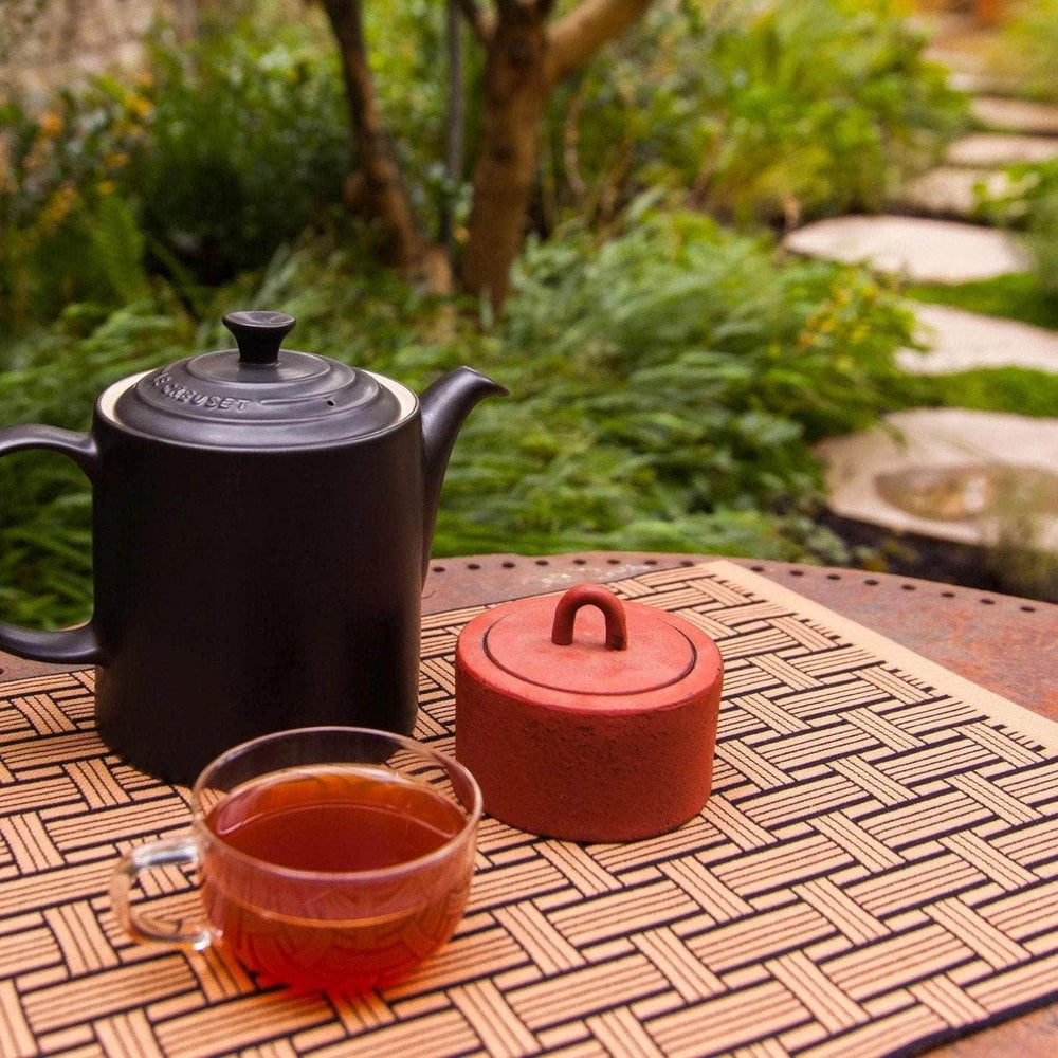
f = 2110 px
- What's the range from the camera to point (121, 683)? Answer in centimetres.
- Estimated at 74.8 cm.
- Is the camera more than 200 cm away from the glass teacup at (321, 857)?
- no
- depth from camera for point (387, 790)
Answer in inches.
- I'd say 27.5 in.
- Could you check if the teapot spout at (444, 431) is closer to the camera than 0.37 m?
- no
